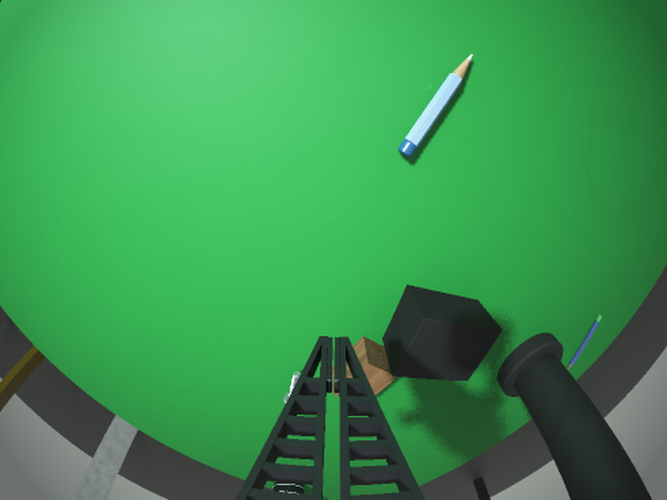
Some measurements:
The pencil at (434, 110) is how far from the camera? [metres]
0.157
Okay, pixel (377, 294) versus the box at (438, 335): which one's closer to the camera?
box at (438, 335)
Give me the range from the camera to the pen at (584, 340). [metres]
0.260
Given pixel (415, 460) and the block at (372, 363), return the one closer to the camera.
block at (372, 363)
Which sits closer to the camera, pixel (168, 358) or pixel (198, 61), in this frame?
pixel (198, 61)
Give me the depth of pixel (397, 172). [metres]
0.182
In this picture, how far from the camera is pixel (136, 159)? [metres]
0.169
